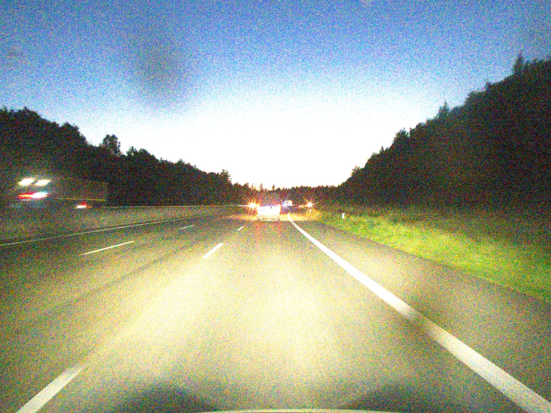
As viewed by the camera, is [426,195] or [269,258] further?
[426,195]

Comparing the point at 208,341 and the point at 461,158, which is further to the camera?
the point at 461,158

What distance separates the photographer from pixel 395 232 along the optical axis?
2338 centimetres

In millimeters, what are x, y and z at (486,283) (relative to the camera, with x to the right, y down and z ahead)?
(4353, 1514, 11488)

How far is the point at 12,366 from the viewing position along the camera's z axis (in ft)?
17.0

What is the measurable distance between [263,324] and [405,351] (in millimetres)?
1931

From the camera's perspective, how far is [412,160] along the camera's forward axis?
6041 cm

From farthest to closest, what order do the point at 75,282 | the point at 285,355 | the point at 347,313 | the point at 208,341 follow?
the point at 75,282
the point at 347,313
the point at 208,341
the point at 285,355

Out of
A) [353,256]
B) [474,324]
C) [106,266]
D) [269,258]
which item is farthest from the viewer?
[353,256]

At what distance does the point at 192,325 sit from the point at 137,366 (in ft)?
6.21

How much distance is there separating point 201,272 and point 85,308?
4.56m

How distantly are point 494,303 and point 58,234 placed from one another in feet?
69.6

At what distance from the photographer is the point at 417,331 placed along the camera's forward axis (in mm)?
6929

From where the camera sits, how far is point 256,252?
59.2 ft

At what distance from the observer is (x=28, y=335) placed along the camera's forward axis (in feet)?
21.0

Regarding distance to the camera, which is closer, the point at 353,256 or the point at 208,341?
the point at 208,341

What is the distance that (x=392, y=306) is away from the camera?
8.53m

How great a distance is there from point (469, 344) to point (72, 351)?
432 centimetres

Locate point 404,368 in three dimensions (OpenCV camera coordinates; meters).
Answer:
(1.25, 1.49, 5.37)

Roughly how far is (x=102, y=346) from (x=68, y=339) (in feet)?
1.76

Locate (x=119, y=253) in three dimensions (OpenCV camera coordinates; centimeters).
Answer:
(-471, 135, 1682)

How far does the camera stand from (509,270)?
12053 mm

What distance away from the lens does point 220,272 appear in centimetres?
1260
